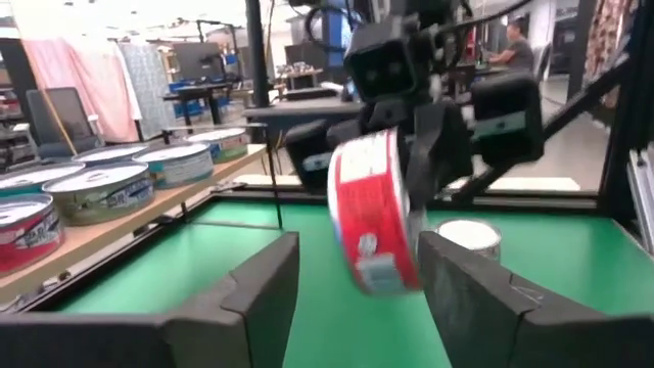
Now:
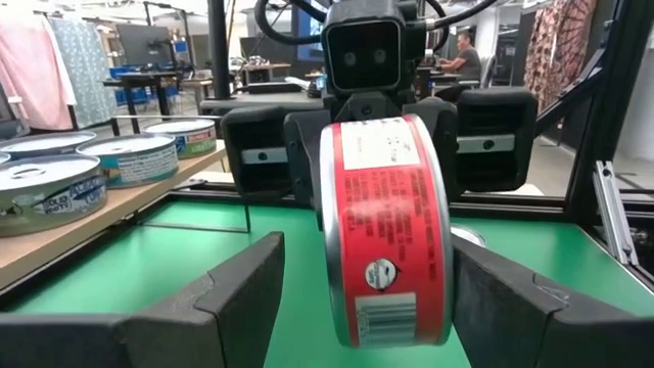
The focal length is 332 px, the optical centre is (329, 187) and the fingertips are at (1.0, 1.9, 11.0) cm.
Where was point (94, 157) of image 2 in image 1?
[144, 163]
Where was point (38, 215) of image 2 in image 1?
[103, 208]
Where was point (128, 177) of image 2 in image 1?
[171, 179]
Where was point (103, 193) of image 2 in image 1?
[151, 192]
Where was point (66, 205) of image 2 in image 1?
[123, 201]
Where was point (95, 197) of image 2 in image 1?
[144, 195]
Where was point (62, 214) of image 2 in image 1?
[120, 208]
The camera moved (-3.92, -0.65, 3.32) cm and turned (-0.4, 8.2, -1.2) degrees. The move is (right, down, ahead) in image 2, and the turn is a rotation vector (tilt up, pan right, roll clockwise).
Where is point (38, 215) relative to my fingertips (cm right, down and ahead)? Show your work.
Match in image 1: (103, 208)
Lens distortion: small
With the camera's turn undone = (103, 208) rotated by (0.4, -8.2, 1.2) degrees = (25, 202)
Parallax in x = 25 - 38 = -13 px
Pixels from centre = 25 - 329 = -304 px
Depth = (focal length × move right - pixels from centre × move ahead) / parallax = (332 × (-3.92) - (-304) × 3.32) / (-13) = (-1301.44 - (-1009.28)) / (-13) = -292.16 / (-13) = 22.5 cm
Right of the camera ≈ -20.1 cm
Down from the camera ≈ 1.9 cm
Offset = (right, down, depth) - fingertips = (-20.1, 1.9, 22.5) - (1.0, 1.9, 11.0) = (-21.1, 0.0, 11.5) cm
Between the fingers? no
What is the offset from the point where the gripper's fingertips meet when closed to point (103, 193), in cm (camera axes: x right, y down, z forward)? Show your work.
Match in image 1: (151, 192)
Lens distortion: small
With the camera's turn undone = (151, 192) rotated by (0.4, -8.2, 1.2) degrees = (84, 185)
Parallax in x = 84 - 103 = -19 px
Pixels from centre = 84 - 329 = -245 px
Depth = (focal length × move right - pixels from centre × move ahead) / parallax = (332 × (-3.92) - (-245) × 3.32) / (-19) = (-1301.44 - (-813.4)) / (-19) = -488.04 / (-19) = 25.7 cm
Right of the camera ≈ -17.8 cm
Down from the camera ≈ 0.5 cm
Offset = (right, down, depth) - fingertips = (-17.8, 0.5, 25.7) - (1.0, 1.9, 11.0) = (-18.8, -1.4, 14.7) cm
Between the fingers? no
